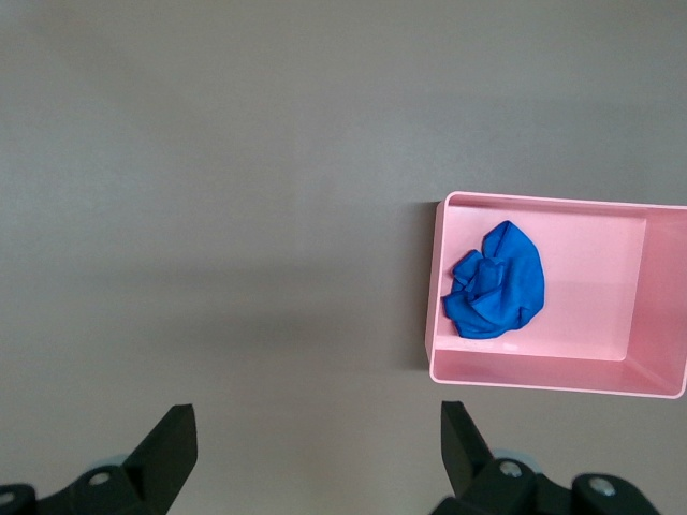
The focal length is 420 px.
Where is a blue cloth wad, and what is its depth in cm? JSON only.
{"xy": [496, 282], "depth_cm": 57.9}
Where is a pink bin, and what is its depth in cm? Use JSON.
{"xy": [584, 370], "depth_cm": 58.5}
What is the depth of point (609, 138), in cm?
58.5
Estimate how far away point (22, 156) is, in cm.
61.5
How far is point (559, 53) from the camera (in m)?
0.573
